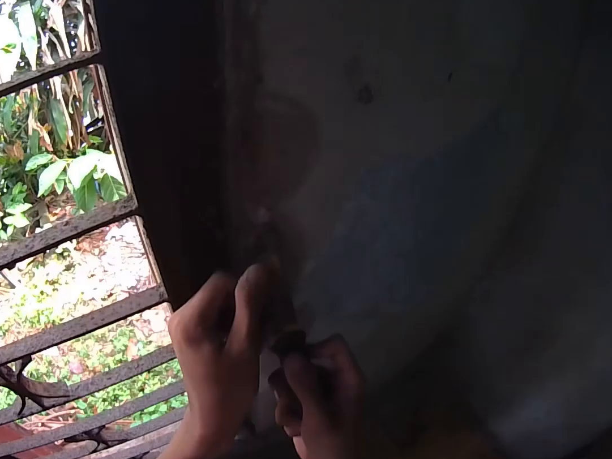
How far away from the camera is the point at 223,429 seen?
0.229 meters

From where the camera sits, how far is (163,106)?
0.682 feet

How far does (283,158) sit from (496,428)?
1935 mm

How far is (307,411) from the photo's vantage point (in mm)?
255

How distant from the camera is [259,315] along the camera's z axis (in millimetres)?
245

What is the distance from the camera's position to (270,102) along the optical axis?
0.193 m

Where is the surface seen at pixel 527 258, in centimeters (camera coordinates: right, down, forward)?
(90.6, 12.2, 120.1)

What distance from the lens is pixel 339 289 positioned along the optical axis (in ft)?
1.359

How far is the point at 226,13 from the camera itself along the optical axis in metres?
0.166

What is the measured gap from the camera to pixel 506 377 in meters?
1.377

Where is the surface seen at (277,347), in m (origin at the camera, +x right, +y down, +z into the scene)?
(-0.020, 0.092, 0.259)

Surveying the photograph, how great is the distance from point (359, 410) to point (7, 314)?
2354 mm

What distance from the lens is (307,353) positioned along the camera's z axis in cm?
27.5

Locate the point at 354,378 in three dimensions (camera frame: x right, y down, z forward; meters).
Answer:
(0.045, 0.126, 0.276)
